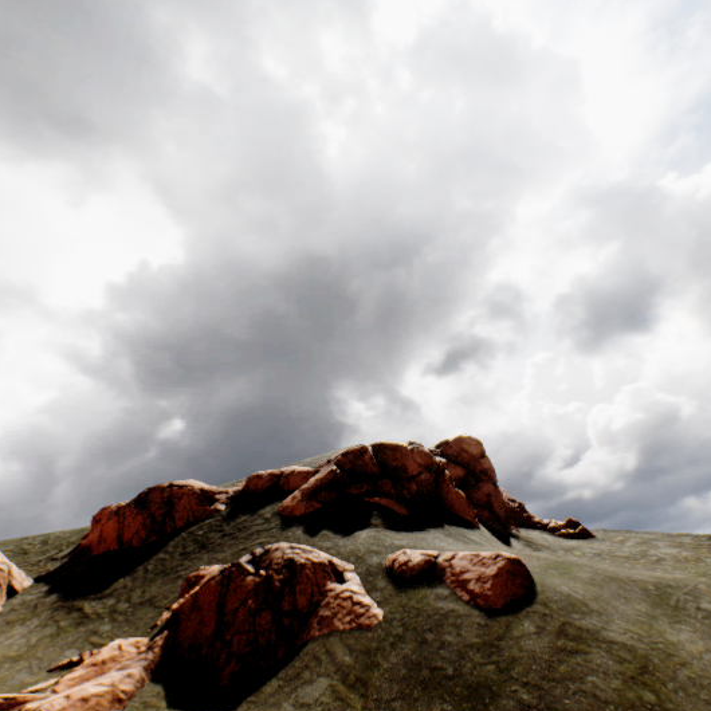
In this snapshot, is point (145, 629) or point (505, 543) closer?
point (145, 629)

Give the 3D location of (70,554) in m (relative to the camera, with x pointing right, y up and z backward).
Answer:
(-16.88, -12.20, -26.75)

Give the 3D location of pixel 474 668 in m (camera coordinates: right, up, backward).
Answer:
(3.07, -8.13, -10.80)

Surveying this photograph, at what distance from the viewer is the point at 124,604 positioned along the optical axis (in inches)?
735

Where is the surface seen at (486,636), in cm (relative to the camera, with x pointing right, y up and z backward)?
(370, -800, -1180)

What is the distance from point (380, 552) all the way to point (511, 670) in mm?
7317

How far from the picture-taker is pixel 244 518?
2369 cm

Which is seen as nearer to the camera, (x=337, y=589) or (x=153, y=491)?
(x=337, y=589)

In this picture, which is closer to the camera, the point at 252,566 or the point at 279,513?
the point at 252,566

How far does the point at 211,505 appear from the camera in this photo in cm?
2672

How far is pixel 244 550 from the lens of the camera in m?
20.1

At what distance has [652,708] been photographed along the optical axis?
9097 mm

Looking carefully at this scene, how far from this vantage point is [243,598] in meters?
14.4

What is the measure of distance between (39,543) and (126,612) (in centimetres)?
1829

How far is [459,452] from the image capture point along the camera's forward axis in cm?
3548

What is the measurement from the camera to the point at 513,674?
10378mm

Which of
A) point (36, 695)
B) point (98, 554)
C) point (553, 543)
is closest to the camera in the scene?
point (36, 695)

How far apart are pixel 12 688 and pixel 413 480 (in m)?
17.8

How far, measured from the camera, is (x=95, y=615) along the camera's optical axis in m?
18.0

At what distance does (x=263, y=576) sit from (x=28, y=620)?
11.3 m

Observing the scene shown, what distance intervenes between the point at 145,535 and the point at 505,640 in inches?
798

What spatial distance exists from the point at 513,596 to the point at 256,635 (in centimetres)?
794

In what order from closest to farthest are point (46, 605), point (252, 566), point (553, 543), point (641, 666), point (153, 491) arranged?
point (641, 666) < point (252, 566) < point (46, 605) < point (153, 491) < point (553, 543)
